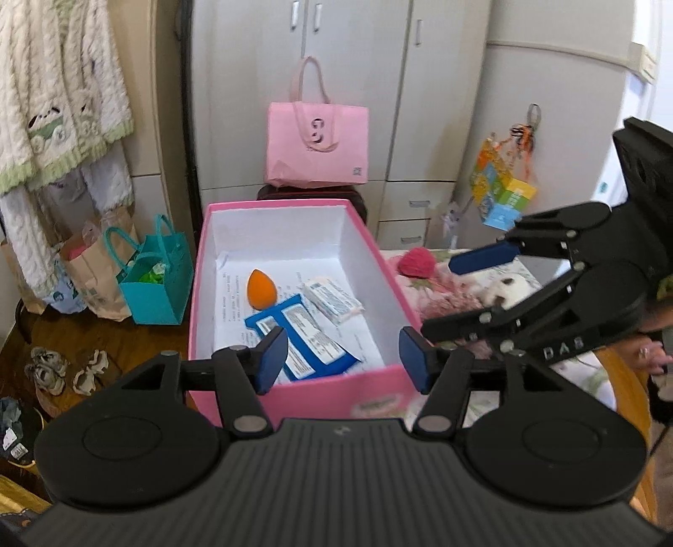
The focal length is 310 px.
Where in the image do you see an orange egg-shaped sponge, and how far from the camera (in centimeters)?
[260, 288], 38.8 centimeters

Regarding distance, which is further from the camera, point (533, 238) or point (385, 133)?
point (385, 133)

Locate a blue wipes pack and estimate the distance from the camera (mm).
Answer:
(303, 336), 363 mm

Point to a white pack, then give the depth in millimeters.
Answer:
(334, 301), 411 millimeters

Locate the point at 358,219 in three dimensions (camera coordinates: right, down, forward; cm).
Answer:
(2.5, -5.4, 42.3)

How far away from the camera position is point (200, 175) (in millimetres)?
992

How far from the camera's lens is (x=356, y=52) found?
2.862ft

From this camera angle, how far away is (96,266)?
80.6 cm

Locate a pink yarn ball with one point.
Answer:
(416, 260)

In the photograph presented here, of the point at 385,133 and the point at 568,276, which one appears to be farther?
the point at 385,133

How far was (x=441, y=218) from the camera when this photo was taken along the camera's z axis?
52.25 inches

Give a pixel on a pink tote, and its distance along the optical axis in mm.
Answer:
(318, 143), 927 mm

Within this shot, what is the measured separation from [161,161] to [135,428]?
1.224m

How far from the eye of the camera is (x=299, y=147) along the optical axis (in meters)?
0.918

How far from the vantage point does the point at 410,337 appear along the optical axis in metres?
0.127

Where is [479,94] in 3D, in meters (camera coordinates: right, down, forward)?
(0.581, -0.688, 1.086)

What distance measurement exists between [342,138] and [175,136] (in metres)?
0.695

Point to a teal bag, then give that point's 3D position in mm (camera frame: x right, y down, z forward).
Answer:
(156, 277), at (-602, 60, 906)

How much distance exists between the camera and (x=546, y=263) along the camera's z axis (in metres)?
0.827

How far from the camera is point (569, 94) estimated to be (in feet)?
2.099

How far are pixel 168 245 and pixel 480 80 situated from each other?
139.8 cm

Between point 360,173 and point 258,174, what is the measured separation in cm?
36.3

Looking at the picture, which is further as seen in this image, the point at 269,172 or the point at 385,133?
the point at 385,133
